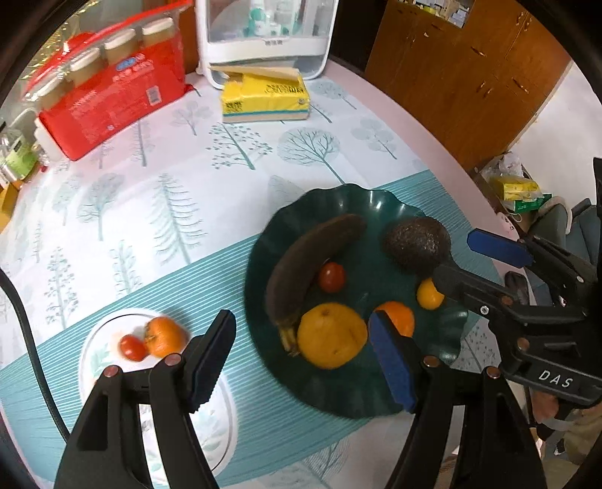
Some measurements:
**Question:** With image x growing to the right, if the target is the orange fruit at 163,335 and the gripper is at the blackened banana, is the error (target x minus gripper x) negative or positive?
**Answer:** Negative.

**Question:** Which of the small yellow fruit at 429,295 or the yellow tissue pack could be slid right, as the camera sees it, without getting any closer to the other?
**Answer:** The small yellow fruit.

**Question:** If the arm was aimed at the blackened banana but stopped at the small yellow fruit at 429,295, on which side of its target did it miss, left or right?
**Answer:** Right.

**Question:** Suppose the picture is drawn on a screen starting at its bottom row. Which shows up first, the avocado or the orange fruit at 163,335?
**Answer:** The orange fruit.

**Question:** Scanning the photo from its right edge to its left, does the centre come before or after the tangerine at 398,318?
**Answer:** After.

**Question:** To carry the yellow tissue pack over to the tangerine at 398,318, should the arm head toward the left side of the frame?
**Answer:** No.

